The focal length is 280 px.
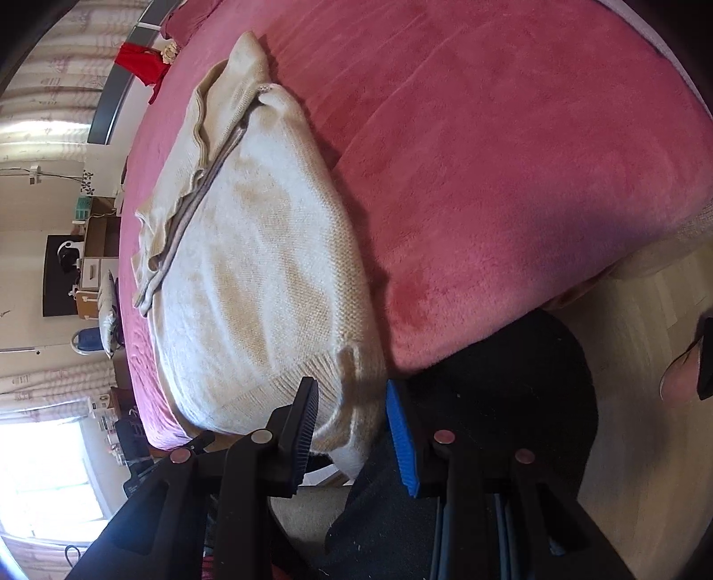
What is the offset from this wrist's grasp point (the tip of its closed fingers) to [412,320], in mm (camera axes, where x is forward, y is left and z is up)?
(-15, -26, 31)

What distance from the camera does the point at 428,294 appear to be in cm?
10.8

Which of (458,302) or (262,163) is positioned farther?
(262,163)

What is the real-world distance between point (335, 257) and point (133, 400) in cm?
191.1

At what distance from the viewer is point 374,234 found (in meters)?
0.12

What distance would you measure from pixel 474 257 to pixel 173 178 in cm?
34.6

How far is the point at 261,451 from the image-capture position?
0.228 feet

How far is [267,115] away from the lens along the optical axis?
168mm

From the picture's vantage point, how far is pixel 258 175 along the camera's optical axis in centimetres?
17.5

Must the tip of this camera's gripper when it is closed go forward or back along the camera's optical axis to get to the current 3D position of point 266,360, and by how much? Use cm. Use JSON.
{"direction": "forward", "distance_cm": 3.8}

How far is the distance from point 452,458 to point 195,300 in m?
0.26

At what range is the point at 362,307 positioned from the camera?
0.12 meters

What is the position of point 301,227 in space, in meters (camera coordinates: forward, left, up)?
(0.143, 0.026, 0.044)

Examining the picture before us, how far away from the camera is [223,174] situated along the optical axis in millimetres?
211

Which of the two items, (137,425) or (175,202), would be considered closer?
(175,202)

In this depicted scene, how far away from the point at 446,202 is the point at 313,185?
71 millimetres

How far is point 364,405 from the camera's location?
132 mm

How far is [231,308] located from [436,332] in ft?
0.50

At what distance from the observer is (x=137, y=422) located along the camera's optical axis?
120.1 cm

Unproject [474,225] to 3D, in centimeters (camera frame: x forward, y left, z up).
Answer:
(9.4, -4.9, 3.2)

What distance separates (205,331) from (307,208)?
15.8 centimetres

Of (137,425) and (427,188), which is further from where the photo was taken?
(137,425)

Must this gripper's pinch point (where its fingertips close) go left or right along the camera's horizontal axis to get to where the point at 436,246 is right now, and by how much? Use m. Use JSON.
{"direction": "right", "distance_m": 0.034}

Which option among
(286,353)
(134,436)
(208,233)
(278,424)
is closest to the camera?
(278,424)

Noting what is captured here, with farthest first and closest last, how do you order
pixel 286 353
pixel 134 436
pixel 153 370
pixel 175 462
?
pixel 134 436
pixel 153 370
pixel 286 353
pixel 175 462

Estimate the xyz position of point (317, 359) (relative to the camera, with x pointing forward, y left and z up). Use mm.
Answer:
(135, 16, -26)

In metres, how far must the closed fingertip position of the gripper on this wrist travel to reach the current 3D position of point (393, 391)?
0.03
